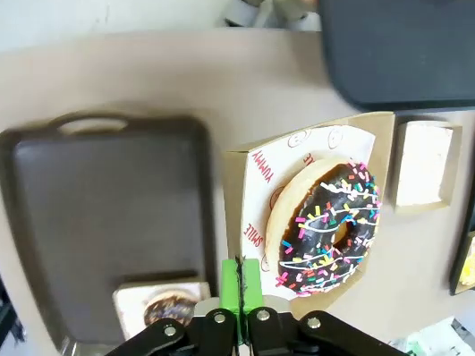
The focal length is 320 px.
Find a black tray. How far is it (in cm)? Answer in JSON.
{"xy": [410, 45], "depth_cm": 30.4}
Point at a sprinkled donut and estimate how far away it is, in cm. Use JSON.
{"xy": [332, 197], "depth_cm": 16.6}
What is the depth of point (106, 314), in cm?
44.0
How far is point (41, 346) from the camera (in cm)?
43.9
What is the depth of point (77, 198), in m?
0.381
